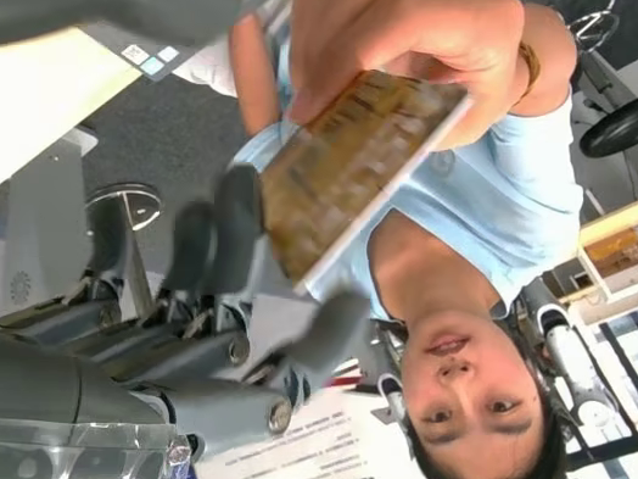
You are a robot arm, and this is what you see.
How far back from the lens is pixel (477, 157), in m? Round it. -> I'd say 0.64 m.
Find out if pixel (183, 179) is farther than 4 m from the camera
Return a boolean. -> false
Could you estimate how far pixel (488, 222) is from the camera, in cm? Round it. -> Pixel (488, 222) sits about 64 cm away.
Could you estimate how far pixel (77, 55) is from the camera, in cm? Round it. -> Looks like 48 cm.
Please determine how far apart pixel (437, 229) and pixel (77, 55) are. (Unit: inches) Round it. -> ~17 in
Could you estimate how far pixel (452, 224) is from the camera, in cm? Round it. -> That's 65 cm.
